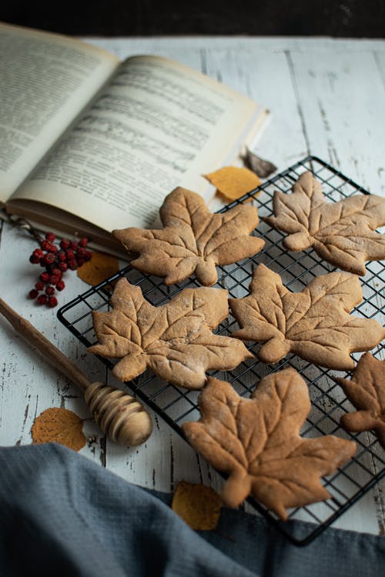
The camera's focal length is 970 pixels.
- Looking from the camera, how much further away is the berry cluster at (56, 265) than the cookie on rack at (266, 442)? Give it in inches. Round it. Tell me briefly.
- My estimate is 5 inches.
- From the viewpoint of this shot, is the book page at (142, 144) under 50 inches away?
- Yes.
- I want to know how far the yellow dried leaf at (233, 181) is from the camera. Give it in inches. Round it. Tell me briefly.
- Roughly 28 inches.
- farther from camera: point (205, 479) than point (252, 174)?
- No.
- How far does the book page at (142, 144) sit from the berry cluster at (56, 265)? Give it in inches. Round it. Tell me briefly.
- Around 5 inches, point to point.
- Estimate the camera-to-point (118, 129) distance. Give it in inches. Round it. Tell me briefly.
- The depth is 29 inches.
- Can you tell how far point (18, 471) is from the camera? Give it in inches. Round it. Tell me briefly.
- About 22 inches.
